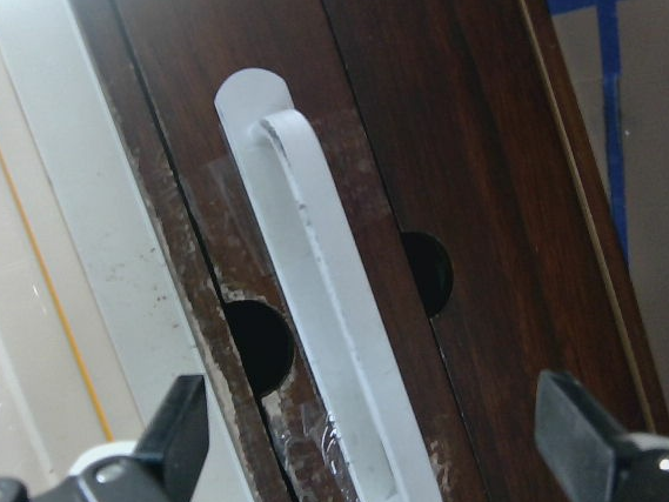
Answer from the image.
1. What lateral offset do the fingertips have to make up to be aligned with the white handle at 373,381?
Right: 0.2cm
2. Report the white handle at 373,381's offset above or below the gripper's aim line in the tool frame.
Down: 1.5cm
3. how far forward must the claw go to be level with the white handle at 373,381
2.6cm
